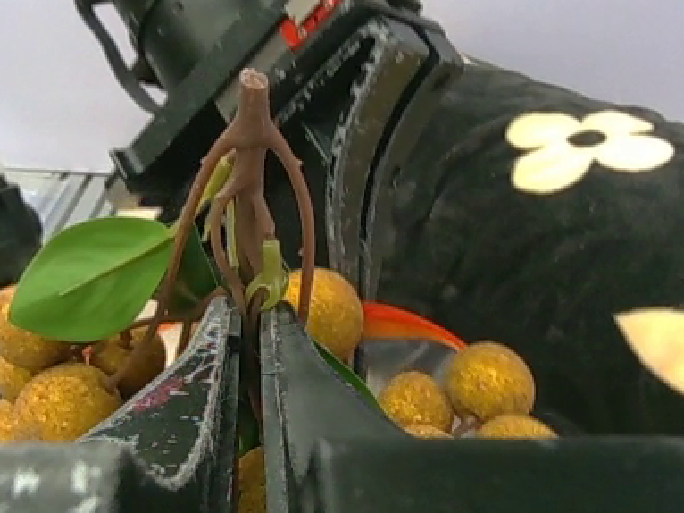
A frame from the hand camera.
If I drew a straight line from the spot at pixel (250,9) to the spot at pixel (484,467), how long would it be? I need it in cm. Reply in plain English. The actual distance between the spot at pixel (250,9) and the spot at pixel (484,467) is close to 17 centimeters.
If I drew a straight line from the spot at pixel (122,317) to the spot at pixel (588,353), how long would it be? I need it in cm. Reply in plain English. The actual distance between the spot at pixel (122,317) and the spot at pixel (588,353) is close to 34 centimeters.
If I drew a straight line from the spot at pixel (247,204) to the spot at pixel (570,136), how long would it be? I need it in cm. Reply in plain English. The actual distance between the spot at pixel (247,204) and the spot at pixel (570,136) is close to 40 centimeters.
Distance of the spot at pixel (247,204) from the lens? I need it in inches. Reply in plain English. Seen from the camera, the spot at pixel (247,204) lies at a depth of 5 inches.
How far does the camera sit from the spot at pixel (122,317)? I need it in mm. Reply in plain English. The camera sees the spot at pixel (122,317) at a depth of 147 millimeters.
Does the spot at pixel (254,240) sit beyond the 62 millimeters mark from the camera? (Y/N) Y
